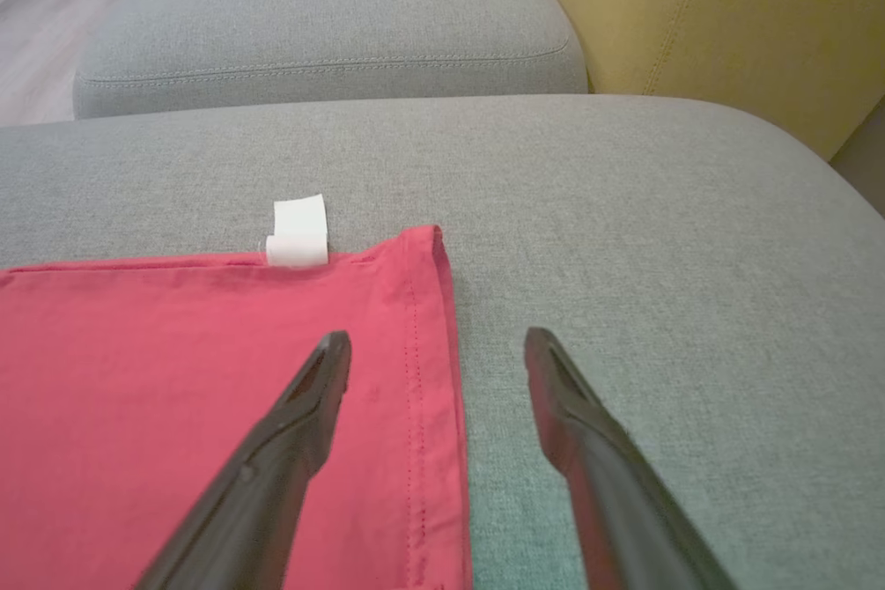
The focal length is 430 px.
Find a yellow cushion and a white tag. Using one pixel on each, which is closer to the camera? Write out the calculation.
Yellow cushion: at (747, 27), depth ≈ 37.0 cm
White tag: at (298, 229), depth ≈ 20.8 cm
Comparison: 20.8 < 37.0
Answer: white tag
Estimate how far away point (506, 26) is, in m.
0.43
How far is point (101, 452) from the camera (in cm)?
14.3
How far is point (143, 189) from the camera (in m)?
0.23
